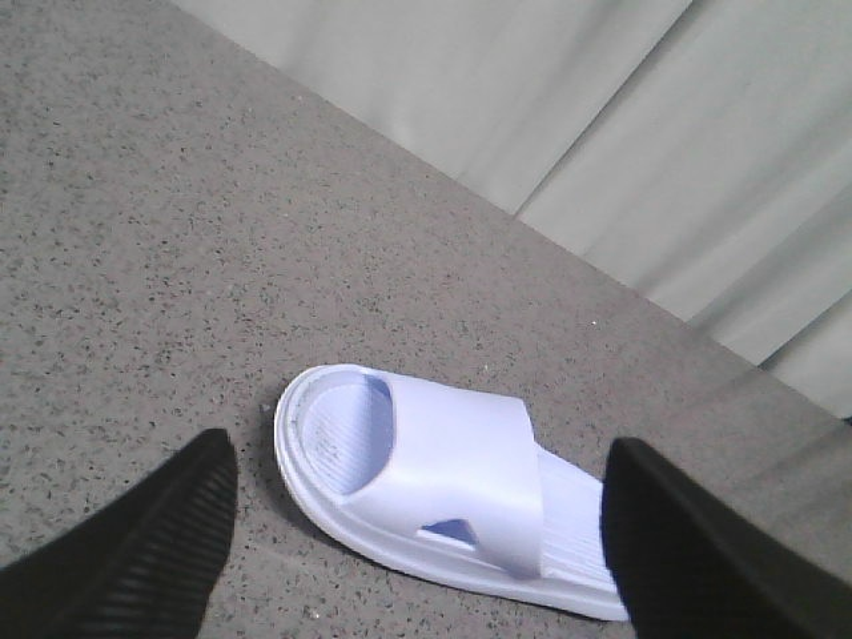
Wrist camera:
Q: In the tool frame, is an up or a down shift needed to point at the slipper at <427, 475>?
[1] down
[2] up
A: [1] down
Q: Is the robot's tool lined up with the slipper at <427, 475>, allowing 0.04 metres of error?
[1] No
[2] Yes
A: [1] No
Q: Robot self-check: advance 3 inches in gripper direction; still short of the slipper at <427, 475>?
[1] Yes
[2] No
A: [1] Yes
